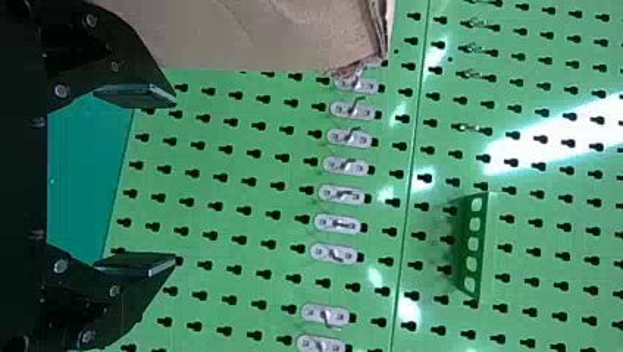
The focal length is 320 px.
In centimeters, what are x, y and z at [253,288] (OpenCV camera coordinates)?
(-10.3, 18.9, 54.7)

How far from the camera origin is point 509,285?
1.802 feet

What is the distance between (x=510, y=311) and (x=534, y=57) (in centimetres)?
47.3

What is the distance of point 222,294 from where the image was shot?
0.545 meters

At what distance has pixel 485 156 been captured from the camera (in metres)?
0.596

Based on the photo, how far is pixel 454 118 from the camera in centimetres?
58.5

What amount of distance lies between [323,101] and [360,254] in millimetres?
286

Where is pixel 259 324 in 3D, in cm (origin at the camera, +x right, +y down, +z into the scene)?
(-9.2, 25.0, 54.0)

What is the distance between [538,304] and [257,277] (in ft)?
1.608

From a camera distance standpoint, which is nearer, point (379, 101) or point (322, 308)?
point (322, 308)

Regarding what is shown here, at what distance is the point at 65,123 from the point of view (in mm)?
439

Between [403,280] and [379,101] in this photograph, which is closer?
[403,280]

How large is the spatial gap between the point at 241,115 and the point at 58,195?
0.304 meters

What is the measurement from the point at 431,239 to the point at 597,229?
0.306m

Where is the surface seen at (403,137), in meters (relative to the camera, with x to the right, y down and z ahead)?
(0.165, -0.077, 0.580)

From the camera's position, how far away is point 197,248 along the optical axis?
554 millimetres

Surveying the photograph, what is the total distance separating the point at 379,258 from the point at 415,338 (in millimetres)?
144

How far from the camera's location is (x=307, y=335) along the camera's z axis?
1.765 feet

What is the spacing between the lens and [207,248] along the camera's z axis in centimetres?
55.4

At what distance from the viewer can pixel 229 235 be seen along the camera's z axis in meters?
0.557
